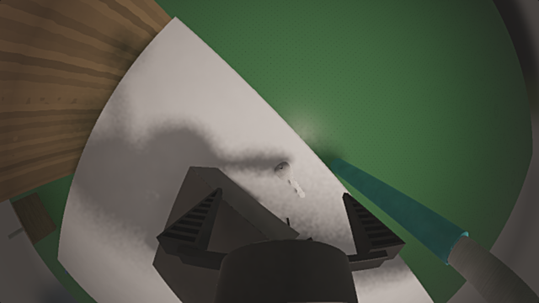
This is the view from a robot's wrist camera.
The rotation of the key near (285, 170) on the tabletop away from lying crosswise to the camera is 53 degrees.
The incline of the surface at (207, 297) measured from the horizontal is 30 degrees.
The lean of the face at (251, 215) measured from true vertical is 0 degrees.
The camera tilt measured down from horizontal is 80 degrees.
